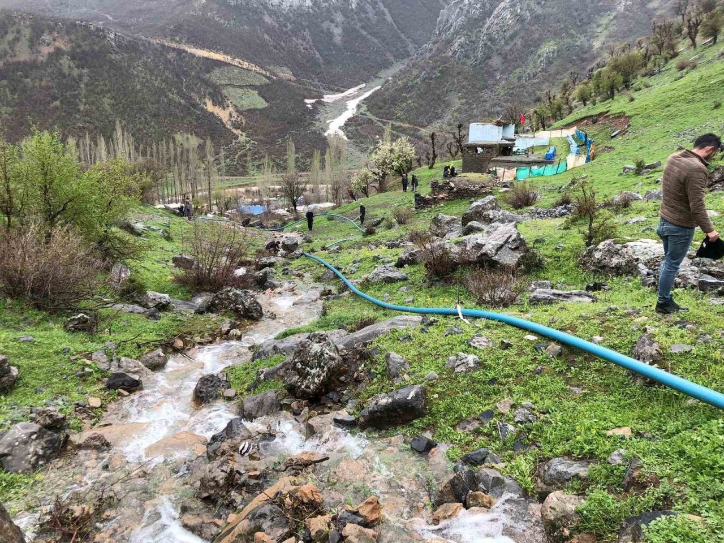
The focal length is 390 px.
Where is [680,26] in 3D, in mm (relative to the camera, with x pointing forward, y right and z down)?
(49281, 40513, -31222)

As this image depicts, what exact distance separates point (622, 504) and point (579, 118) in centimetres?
4282

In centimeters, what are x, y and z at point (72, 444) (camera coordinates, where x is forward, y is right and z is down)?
(504, -377, 225)

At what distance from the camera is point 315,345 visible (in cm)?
583

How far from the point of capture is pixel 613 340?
4641mm

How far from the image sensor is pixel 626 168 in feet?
56.4

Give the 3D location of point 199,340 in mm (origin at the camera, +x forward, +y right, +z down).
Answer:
(8984, -3775, 1608)

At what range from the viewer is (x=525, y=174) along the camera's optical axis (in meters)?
25.0

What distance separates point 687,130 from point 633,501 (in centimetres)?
2350

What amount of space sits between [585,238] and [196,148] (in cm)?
6479

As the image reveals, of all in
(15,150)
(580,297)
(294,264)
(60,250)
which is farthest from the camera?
(294,264)

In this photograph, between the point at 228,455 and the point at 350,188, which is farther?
the point at 350,188

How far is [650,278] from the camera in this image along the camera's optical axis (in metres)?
6.55

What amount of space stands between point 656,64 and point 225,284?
52.0 m

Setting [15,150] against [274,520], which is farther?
[15,150]

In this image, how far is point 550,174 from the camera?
24250mm

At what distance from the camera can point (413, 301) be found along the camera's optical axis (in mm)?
8805

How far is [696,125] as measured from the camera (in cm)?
1909

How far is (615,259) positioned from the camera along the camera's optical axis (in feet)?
25.2

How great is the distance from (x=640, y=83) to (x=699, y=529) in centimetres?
4720

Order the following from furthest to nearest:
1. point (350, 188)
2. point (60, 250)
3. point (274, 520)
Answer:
point (350, 188), point (60, 250), point (274, 520)

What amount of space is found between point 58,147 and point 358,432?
11520 millimetres

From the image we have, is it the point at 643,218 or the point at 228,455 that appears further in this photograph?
the point at 643,218
